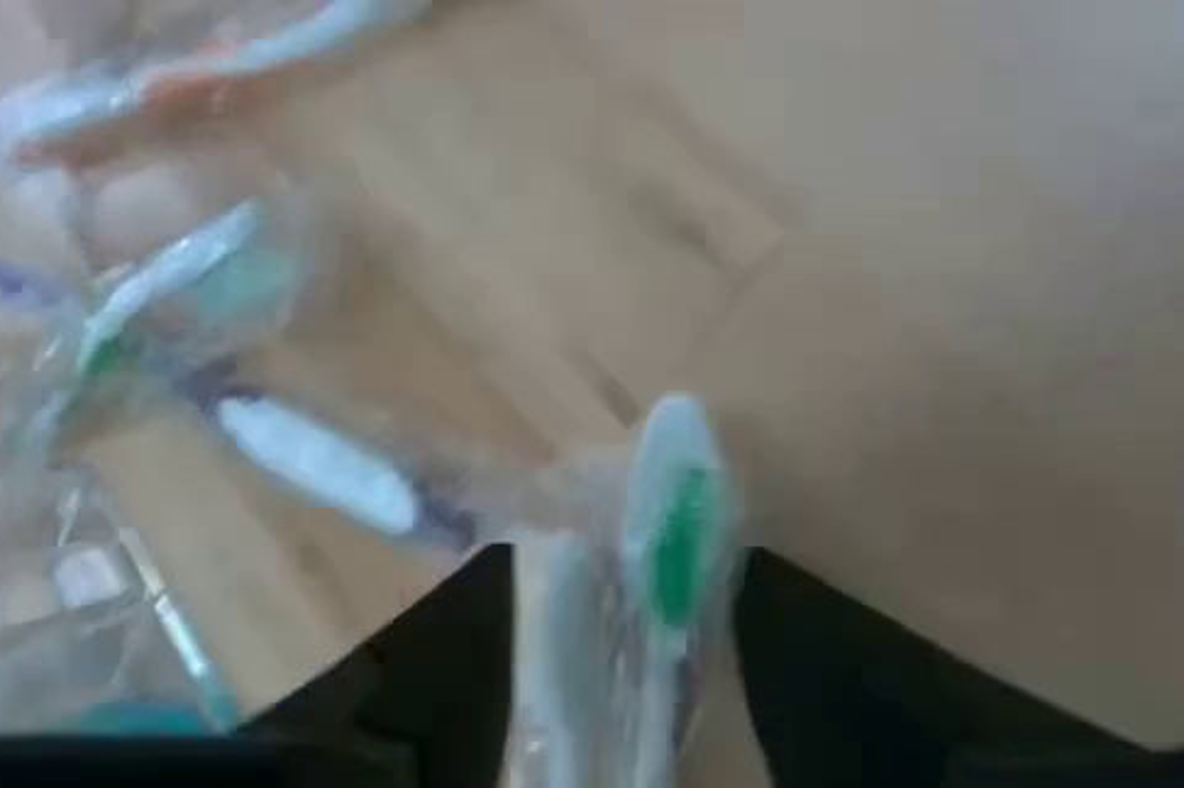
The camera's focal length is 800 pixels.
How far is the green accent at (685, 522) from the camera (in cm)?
11.1
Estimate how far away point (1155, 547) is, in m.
0.08
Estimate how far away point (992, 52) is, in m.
0.09
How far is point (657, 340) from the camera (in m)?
0.12
